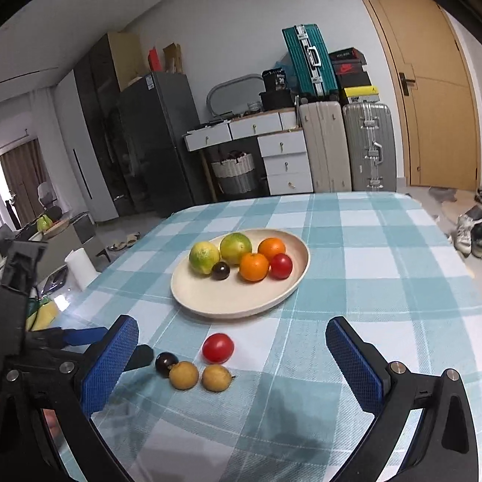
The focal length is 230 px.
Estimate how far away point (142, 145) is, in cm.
186.0
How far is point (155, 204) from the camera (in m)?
2.22
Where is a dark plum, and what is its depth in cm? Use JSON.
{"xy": [166, 363], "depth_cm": 20.1}
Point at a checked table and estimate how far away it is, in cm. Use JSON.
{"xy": [388, 266], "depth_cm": 25.5}
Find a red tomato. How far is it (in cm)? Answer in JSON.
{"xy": [217, 347], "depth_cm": 20.1}
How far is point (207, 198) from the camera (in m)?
2.12
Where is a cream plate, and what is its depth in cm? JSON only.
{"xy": [221, 300], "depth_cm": 28.9}
